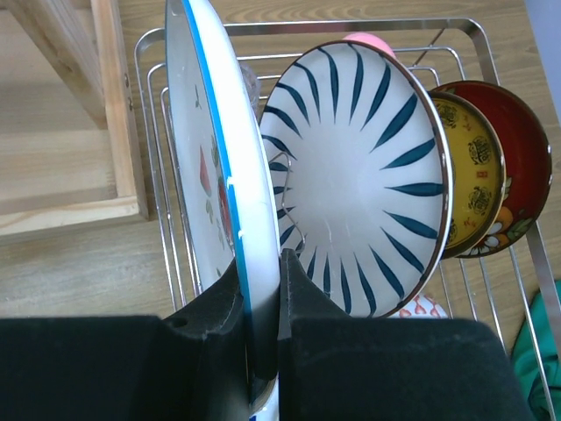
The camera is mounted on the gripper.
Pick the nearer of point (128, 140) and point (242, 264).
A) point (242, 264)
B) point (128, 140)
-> A)
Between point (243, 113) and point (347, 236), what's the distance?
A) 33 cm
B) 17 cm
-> B)
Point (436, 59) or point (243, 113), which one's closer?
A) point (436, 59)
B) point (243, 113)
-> B)
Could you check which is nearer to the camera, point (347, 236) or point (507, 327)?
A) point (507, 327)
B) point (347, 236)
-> B)
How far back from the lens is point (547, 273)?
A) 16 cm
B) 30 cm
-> B)
